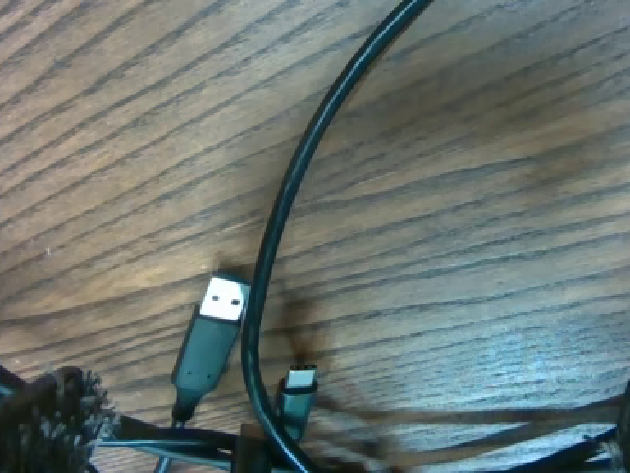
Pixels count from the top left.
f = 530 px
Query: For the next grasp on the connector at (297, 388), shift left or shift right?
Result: left
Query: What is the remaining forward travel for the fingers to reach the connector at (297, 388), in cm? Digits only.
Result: 5.0
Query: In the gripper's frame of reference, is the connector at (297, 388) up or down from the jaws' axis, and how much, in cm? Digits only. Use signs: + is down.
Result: 4.5
